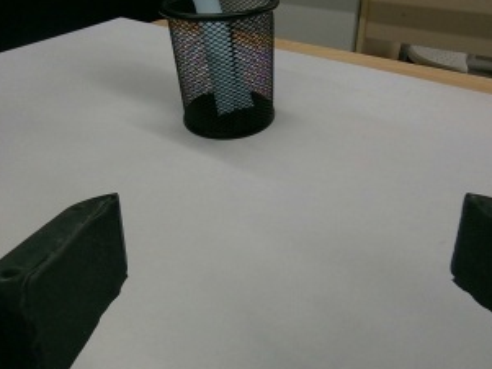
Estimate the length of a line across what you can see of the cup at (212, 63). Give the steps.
Physical size ≈ 7.6 cm
Edge pixels: (175, 63), (273, 63)
Size in the image = 273 − 175 = 98 px
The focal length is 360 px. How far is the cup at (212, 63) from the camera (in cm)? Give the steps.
Distance = focal length × physical size ÷ size in the image = 360 × 7.6 ÷ 98 = 27.9 cm
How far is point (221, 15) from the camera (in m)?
0.234
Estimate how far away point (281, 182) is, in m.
0.249
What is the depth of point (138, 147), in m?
0.291
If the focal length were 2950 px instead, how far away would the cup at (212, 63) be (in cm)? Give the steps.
Distance = focal length × physical size ÷ size in the image = 2950 × 7.6 ÷ 98 = 228.8 cm
